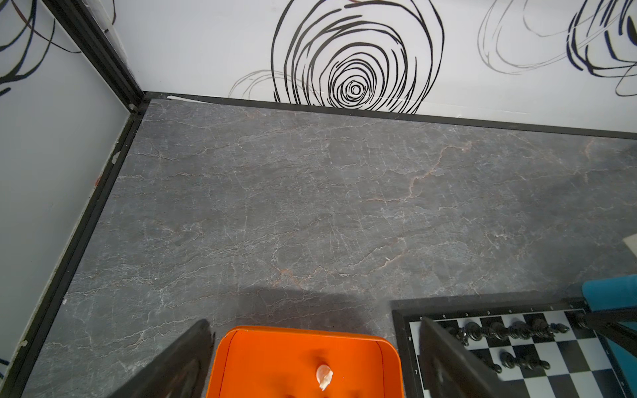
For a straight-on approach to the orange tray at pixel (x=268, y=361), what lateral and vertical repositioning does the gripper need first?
left by 5.3 cm, down by 18.1 cm

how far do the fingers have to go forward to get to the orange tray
9.2 cm

